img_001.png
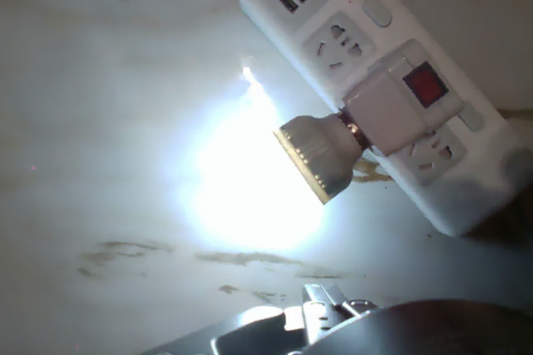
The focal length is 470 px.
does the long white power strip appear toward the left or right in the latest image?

Right.

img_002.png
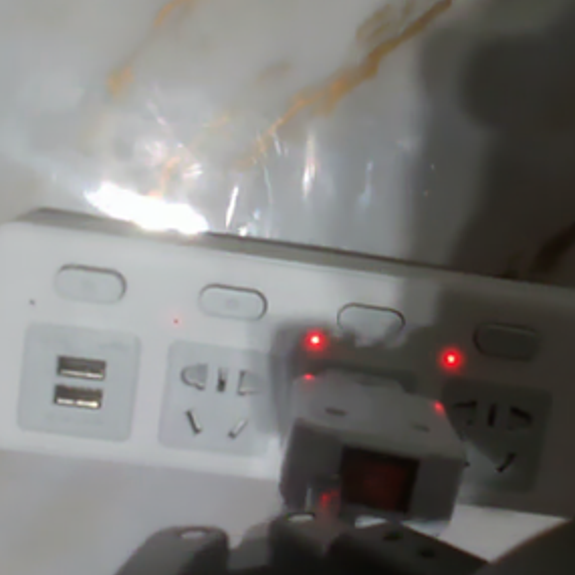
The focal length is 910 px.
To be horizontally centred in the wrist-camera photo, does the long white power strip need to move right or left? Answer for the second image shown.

Right.

